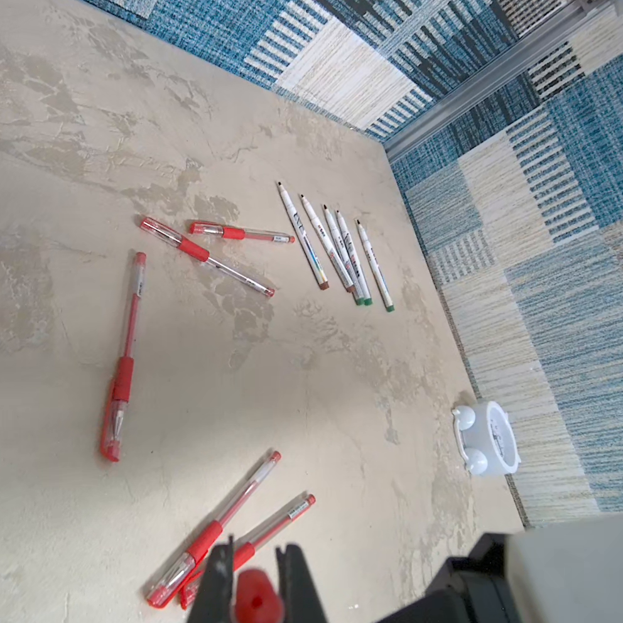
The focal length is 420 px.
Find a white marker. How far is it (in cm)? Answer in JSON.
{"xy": [368, 249], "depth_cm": 61.3}
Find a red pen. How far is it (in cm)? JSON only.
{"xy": [121, 387], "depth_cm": 28.7}
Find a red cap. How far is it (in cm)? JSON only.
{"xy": [259, 604], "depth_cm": 7.7}
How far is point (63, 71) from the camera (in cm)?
35.1
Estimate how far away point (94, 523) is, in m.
0.25
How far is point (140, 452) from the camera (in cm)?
28.7
